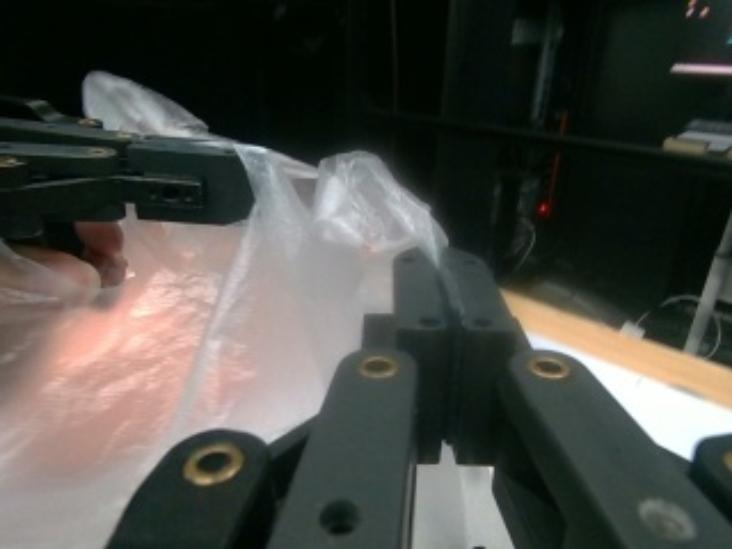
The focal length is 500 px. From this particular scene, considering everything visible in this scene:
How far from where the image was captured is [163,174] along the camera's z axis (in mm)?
158

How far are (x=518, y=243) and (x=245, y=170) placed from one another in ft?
6.233

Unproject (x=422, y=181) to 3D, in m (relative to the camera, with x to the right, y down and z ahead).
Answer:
(0.179, -0.293, 1.570)

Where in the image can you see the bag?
[369, 207]

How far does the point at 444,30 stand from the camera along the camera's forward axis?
1422mm

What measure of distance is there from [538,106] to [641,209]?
1.970 feet

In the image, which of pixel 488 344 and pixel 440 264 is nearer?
pixel 488 344

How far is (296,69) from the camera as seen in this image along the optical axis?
57.44 inches

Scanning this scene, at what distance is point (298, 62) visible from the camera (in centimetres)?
145.4

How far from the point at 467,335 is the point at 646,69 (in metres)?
1.984

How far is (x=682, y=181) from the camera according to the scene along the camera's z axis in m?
1.458

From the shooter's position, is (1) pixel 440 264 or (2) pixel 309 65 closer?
(1) pixel 440 264

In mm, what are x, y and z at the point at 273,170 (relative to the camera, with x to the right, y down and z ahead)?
(-30, -34, 163)

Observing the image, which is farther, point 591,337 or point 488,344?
point 591,337

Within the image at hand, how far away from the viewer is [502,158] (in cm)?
186.3

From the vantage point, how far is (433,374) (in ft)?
0.266

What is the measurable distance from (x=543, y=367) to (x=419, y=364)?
0.064 feet

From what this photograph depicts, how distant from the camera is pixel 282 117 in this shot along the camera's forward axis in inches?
59.08
